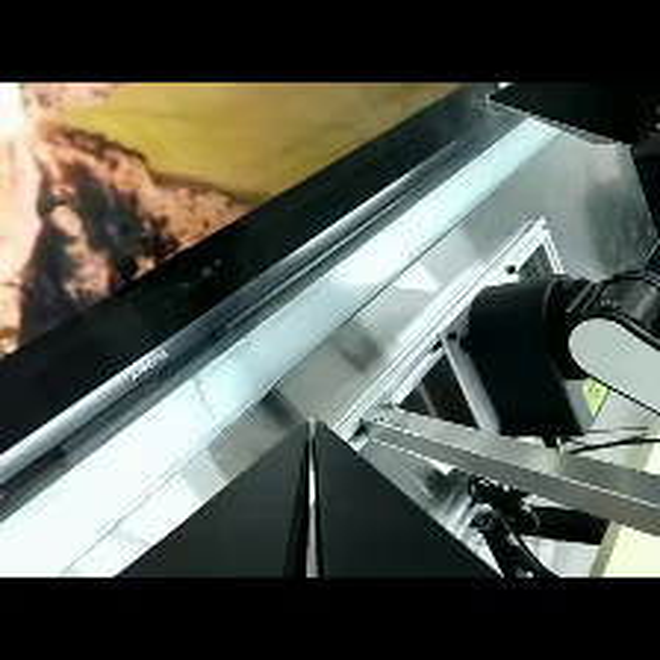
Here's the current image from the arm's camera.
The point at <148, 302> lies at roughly 44 centimeters from the camera.
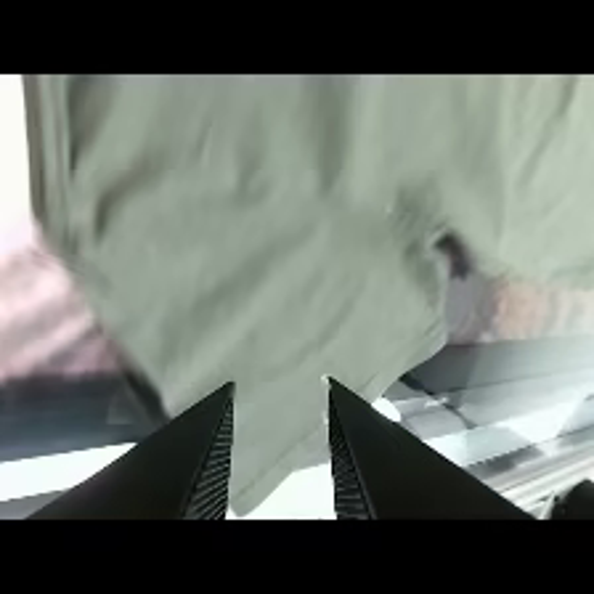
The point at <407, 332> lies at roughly 41 centimeters from the camera.
